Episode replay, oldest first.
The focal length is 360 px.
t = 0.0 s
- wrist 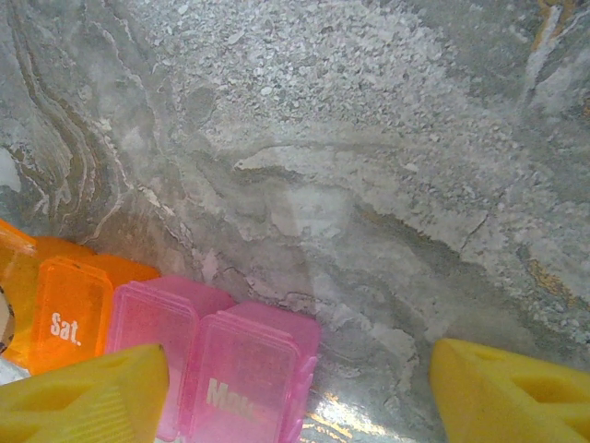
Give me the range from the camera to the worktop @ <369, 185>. 3.9 in
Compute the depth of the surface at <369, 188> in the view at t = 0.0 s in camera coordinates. 3.9 in
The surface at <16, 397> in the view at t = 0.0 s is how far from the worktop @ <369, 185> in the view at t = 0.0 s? 3.5 in
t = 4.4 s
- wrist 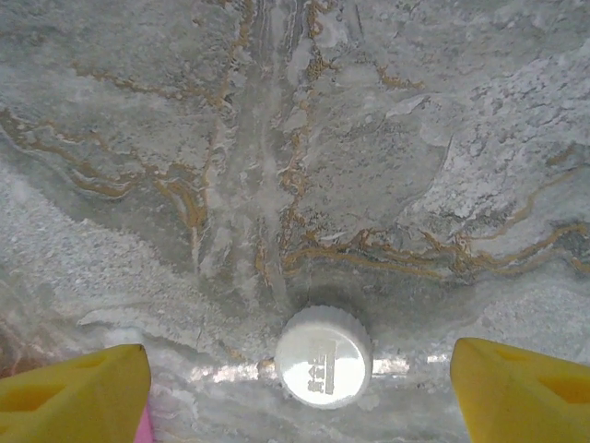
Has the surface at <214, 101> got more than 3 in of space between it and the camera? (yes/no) yes
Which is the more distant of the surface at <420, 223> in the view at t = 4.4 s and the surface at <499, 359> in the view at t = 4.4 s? the surface at <420, 223> in the view at t = 4.4 s
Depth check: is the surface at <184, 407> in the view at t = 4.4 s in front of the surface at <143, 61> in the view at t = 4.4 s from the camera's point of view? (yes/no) no
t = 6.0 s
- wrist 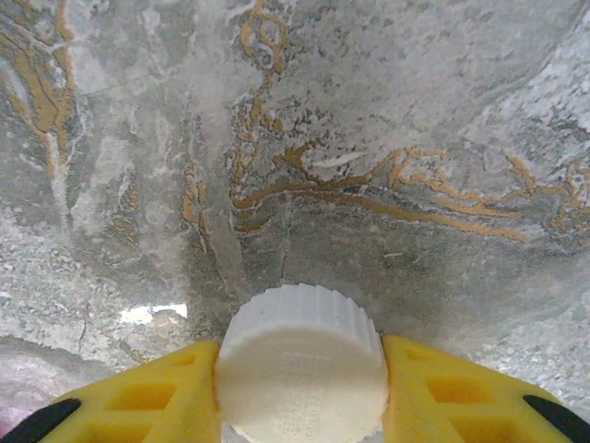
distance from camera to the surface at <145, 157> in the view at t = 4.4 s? 6.4 in
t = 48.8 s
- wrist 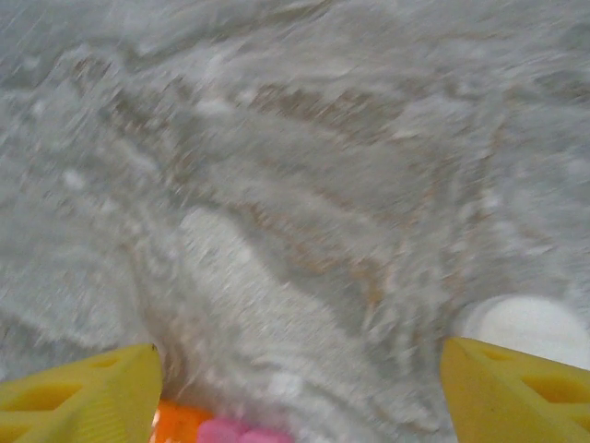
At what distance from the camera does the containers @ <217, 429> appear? 8.8 in
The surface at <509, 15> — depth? 9.9 in
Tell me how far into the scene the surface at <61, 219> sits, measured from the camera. 13.2 in
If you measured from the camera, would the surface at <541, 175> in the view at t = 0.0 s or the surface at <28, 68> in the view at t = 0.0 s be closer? the surface at <541, 175> in the view at t = 0.0 s
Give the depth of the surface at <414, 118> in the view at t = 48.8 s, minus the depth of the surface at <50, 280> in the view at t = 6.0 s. 6.4 in
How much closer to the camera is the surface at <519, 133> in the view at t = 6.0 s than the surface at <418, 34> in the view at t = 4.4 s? 2.3 in
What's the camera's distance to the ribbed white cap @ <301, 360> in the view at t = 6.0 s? 3.0 in
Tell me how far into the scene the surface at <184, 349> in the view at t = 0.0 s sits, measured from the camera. 3.7 in
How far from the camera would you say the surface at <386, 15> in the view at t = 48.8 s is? 11.1 in
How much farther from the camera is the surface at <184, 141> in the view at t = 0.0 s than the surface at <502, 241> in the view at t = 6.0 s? 1.4 in
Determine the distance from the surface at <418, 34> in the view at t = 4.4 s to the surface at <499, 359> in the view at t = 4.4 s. 4.4 in
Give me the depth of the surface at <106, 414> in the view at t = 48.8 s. 2.7 in
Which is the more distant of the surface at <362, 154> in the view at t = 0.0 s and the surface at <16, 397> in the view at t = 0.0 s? the surface at <362, 154> in the view at t = 0.0 s
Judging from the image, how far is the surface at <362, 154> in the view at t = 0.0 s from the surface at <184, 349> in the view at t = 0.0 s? 2.8 in
